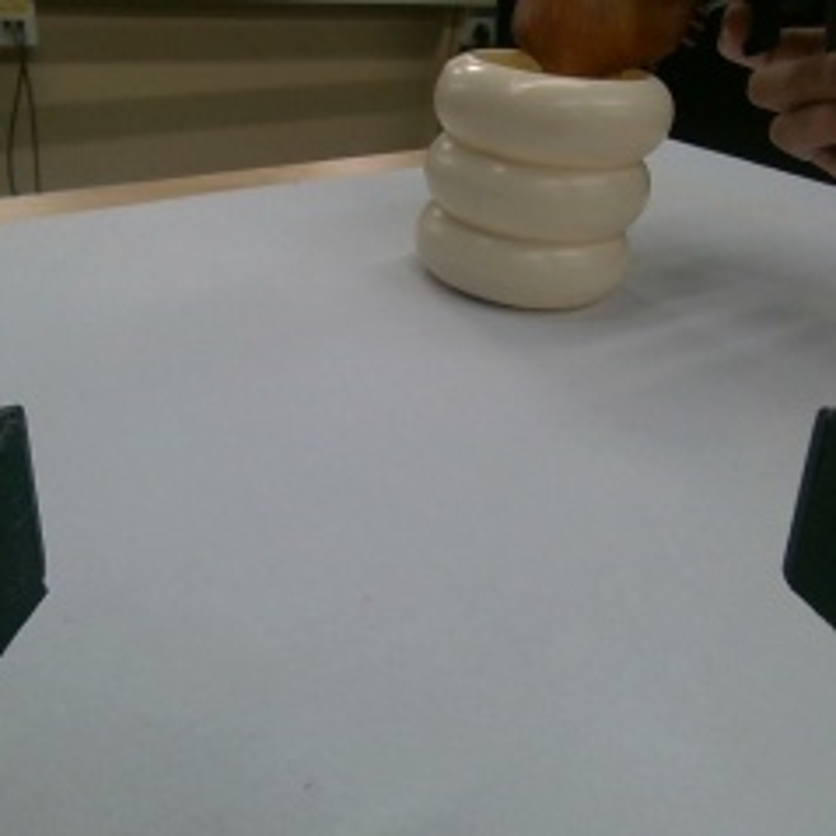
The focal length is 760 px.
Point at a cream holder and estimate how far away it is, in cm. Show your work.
Pixel: (536, 169)
Opposite edges: (518, 307), (557, 79)
Span in pixels = √((557 - 518)² + (307 - 79)²) = 231 px
True span ≈ 9.4 cm
Distance = focal length · true span / span in pixels = 760 · 9.4 / 231 = 30.9 cm
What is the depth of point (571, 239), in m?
0.329
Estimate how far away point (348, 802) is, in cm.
15.3
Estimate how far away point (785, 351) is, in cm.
34.0
